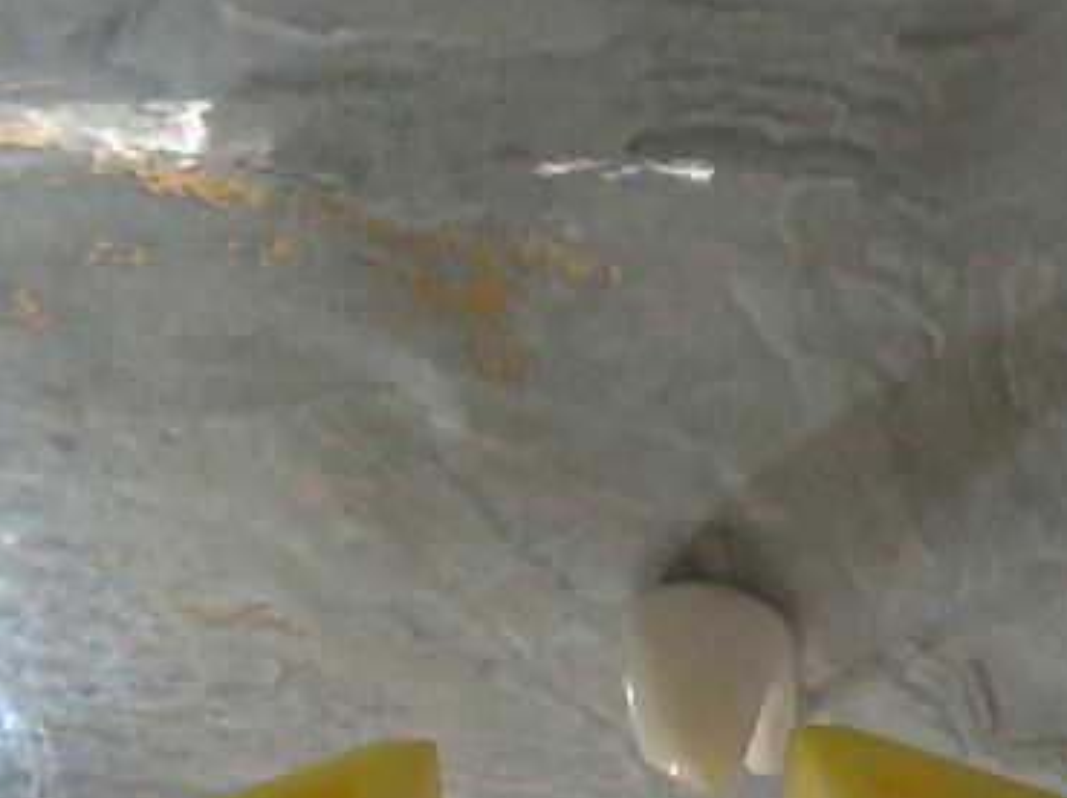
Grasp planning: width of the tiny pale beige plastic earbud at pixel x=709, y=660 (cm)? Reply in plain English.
A grasp on the tiny pale beige plastic earbud at pixel x=709, y=660 requires a jaw opening of about 1.7 centimetres.
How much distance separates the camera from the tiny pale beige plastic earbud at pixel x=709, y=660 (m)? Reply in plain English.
The distance between the lens and the tiny pale beige plastic earbud at pixel x=709, y=660 is 0.105 metres.
